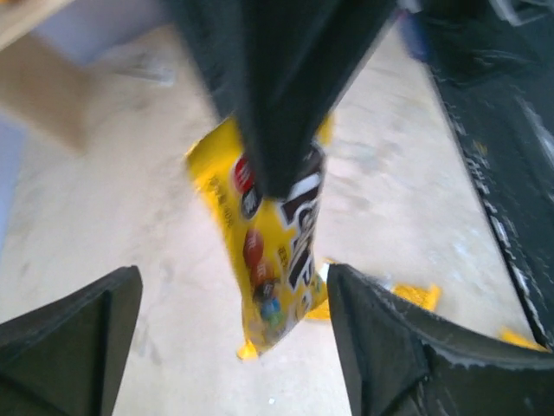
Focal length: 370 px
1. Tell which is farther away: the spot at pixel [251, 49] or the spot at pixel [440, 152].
the spot at pixel [440, 152]
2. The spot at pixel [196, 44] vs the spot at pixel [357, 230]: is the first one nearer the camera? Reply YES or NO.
YES
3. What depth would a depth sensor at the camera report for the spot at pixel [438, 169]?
0.39 meters
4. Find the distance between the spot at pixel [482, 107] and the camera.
0.39 meters
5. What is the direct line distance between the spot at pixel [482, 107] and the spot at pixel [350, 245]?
0.19 meters
